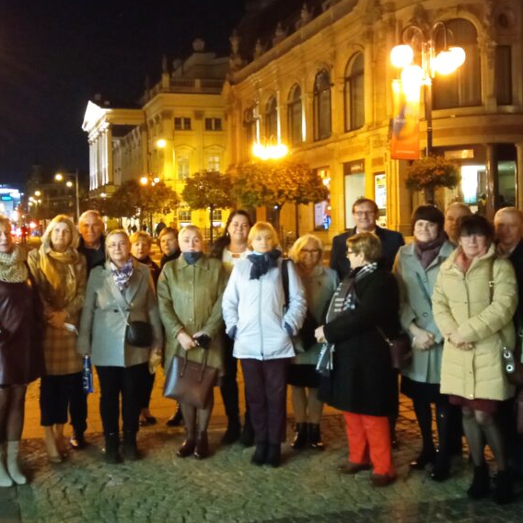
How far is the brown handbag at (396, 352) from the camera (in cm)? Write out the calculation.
Opposite edges: (383, 330), (398, 371)
Physical size ~ 28.3 cm
Size in the image = sqrt((398 - 383)**2 + (371 - 330)**2) = 44 px
Focal length ~ 740 px
Distance = focal length * physical size / size in the image = 740 * 28.3 / 44 = 476.0 cm
